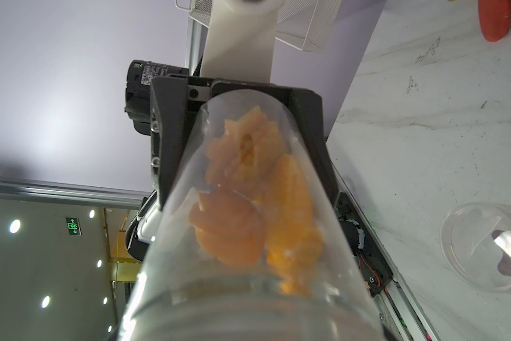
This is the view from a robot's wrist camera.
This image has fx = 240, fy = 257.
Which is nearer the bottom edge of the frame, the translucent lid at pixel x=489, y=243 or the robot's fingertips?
The robot's fingertips
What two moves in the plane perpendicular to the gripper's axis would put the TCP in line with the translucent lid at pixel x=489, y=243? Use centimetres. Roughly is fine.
Right by 19 centimetres, down by 6 centimetres
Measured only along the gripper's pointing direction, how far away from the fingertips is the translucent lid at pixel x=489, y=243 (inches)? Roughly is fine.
Around 3 inches
